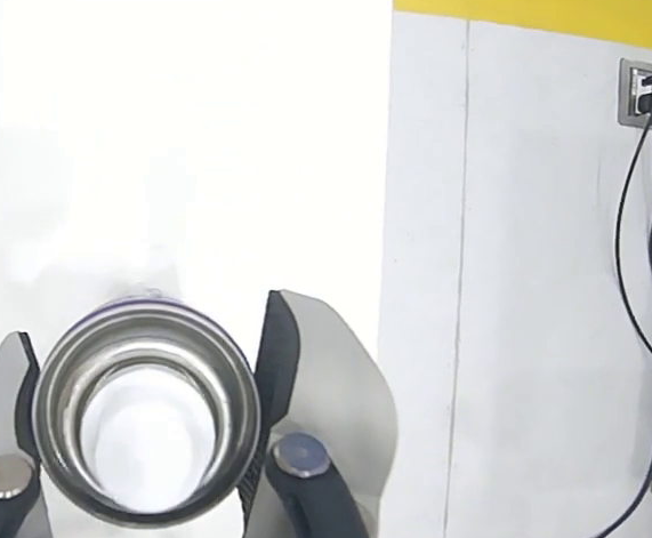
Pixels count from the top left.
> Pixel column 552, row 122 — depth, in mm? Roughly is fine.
I'd estimate 1060 millimetres.
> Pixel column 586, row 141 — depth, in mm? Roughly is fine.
I'd estimate 1091 millimetres.
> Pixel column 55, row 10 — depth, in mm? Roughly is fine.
I'd estimate 182 millimetres.
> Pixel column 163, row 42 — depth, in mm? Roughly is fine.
I'd estimate 198 millimetres.
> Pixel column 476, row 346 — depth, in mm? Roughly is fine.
I'd estimate 992 millimetres.
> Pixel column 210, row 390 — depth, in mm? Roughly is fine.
I'd estimate 96 millimetres.
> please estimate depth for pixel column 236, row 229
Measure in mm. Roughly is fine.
It's 209 millimetres away.
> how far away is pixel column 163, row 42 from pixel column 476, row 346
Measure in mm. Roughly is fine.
Somewhere around 875 millimetres.
